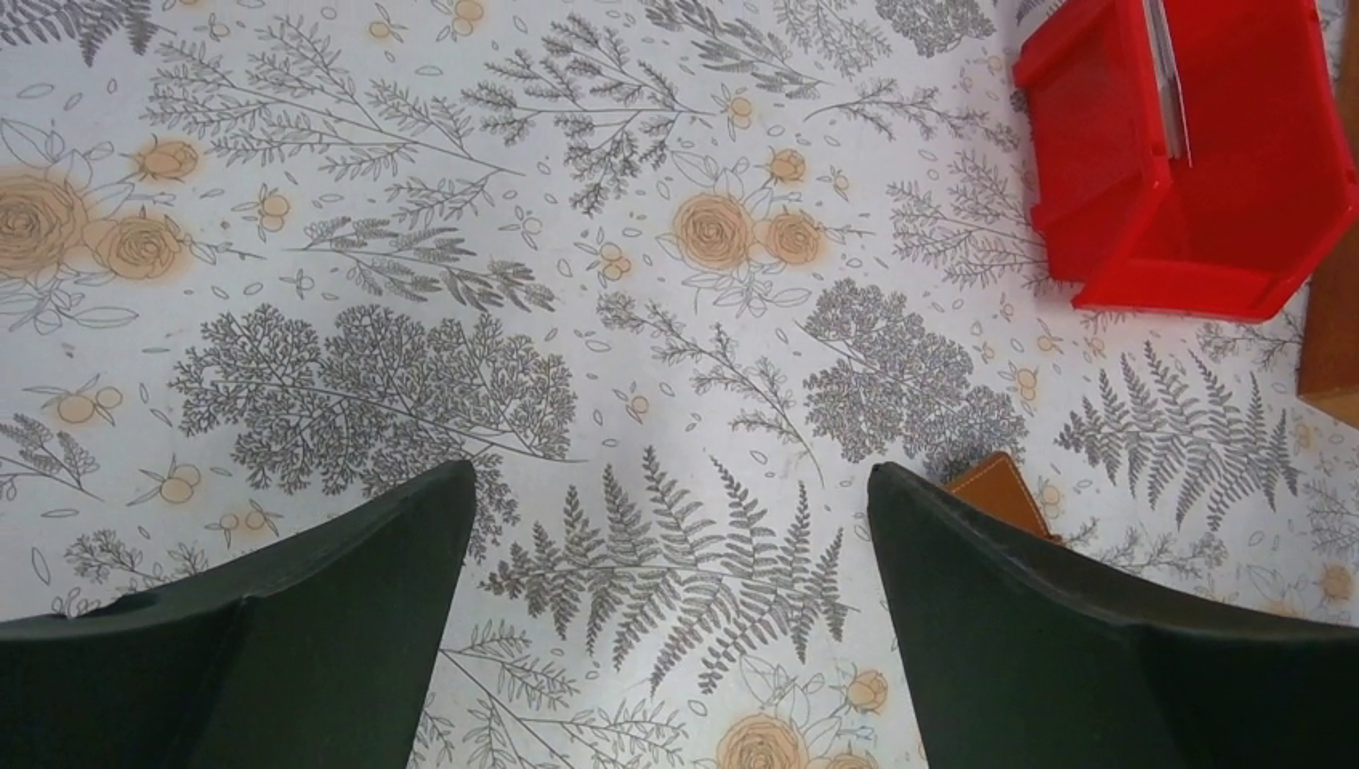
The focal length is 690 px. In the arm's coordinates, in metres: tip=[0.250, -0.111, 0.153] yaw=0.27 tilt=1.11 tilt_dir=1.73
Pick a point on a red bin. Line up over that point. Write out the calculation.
Red bin: pixel (1196, 233)
Going straight down, the gripper lands at: (600, 513)
Offset right in the image ≈ 0.335 m
Offset up in the image ≈ 0.163 m
Image right, in the arm's axes = (cos(yaw), sin(yaw)) = (cos(0.27), sin(0.27)) = (0.964, 0.267)
Image up, in the arm's axes = (-sin(yaw), cos(yaw)) = (-0.267, 0.964)
Move = offset right × image right + offset up × image up = 0.335 × (0.964, 0.267) + 0.163 × (-0.267, 0.964) = (0.279, 0.247) m
Goal = tip + move = (0.250, -0.111) + (0.279, 0.247) = (0.529, 0.136) m
Length of the move = √(0.279² + 0.247²) = 0.373 m
Lined up to begin with (within 0.02 m)? 0.373 ≥ 0.02, so no
